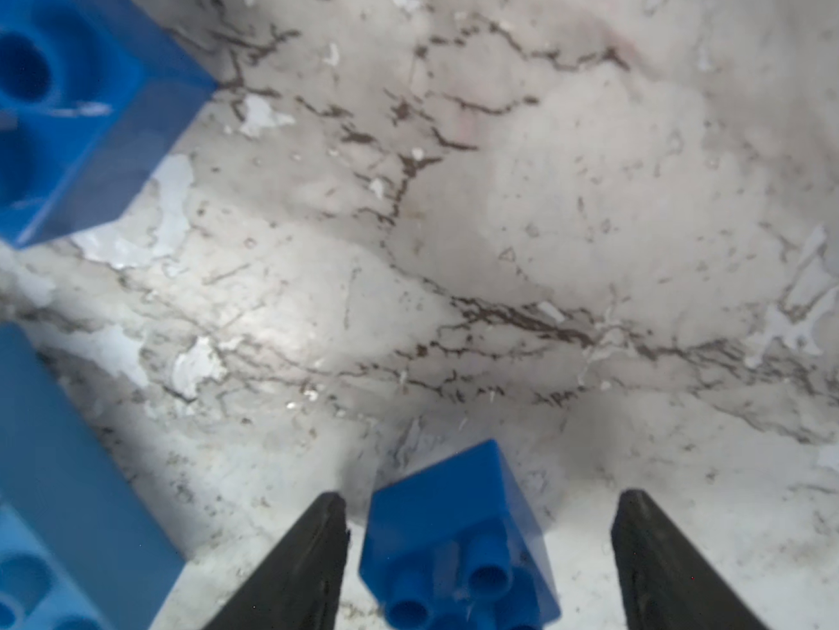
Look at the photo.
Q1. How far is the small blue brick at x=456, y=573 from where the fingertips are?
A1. That's about 1.7 centimetres.

